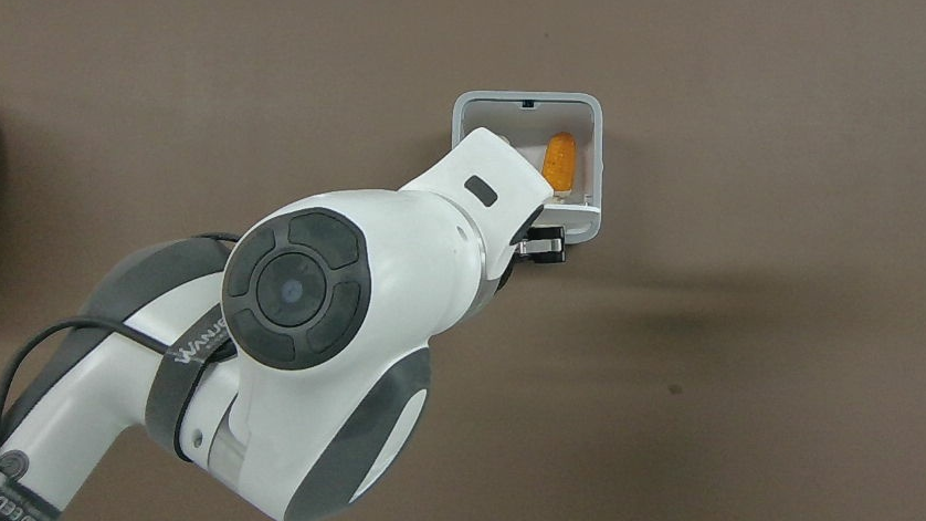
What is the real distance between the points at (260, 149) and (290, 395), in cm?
59.3
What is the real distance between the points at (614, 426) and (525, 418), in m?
0.101
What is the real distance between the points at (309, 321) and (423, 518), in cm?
58.5
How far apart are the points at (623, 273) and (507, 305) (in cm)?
13.7
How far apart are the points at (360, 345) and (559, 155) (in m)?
0.526
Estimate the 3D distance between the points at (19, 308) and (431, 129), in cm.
50.0
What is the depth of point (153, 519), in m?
0.815
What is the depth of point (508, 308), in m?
0.857
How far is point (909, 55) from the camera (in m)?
0.898
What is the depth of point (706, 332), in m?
0.857
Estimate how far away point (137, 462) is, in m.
0.820
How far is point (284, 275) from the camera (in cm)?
33.5
